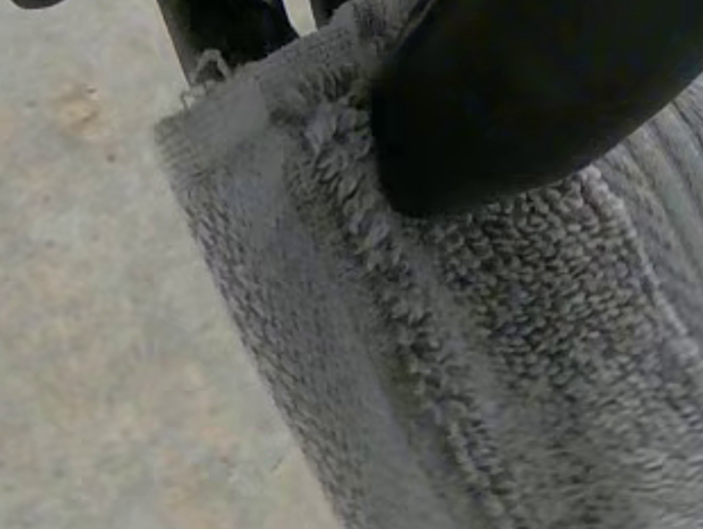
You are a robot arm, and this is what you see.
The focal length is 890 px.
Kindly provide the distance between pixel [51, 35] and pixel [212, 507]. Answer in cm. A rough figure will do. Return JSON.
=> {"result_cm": 32}
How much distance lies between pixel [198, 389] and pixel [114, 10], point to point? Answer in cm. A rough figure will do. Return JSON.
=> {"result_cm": 25}
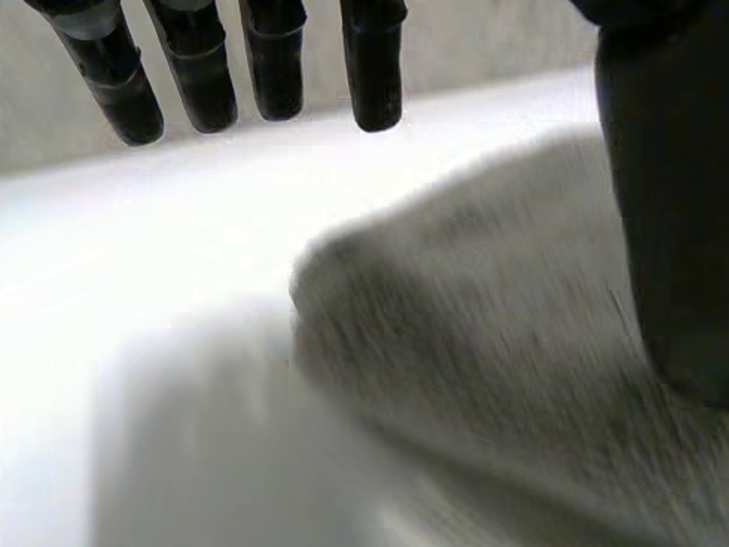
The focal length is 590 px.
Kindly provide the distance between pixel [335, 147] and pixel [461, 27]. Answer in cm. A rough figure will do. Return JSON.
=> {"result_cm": 29}
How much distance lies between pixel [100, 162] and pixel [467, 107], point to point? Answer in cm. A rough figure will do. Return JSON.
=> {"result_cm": 43}
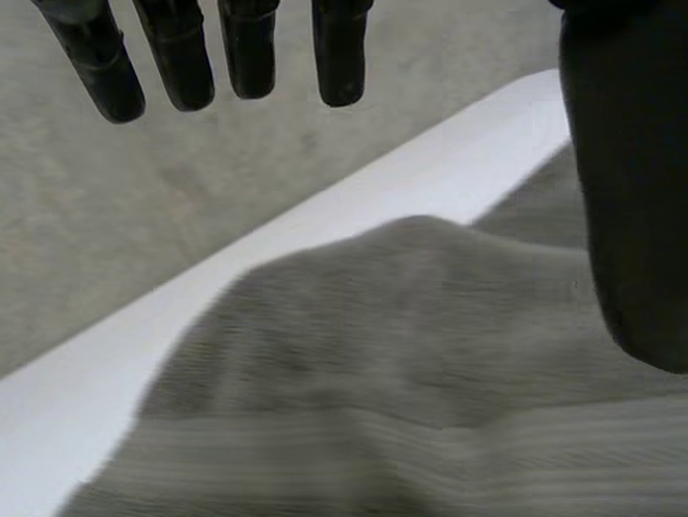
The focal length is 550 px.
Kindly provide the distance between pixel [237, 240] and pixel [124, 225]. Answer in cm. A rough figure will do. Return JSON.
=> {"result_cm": 14}
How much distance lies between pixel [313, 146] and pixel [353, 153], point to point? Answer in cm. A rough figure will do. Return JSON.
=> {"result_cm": 7}
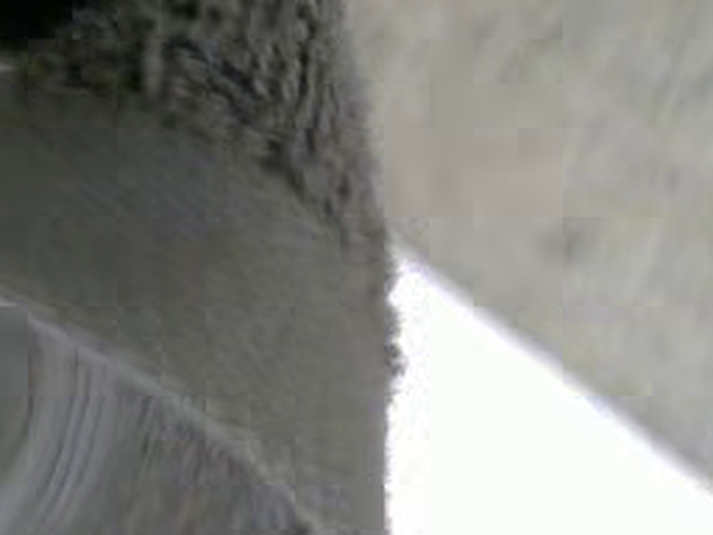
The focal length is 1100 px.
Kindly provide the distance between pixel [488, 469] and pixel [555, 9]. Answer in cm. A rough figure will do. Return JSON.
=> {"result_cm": 27}
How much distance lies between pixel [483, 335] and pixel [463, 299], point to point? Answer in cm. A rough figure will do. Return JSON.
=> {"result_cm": 4}
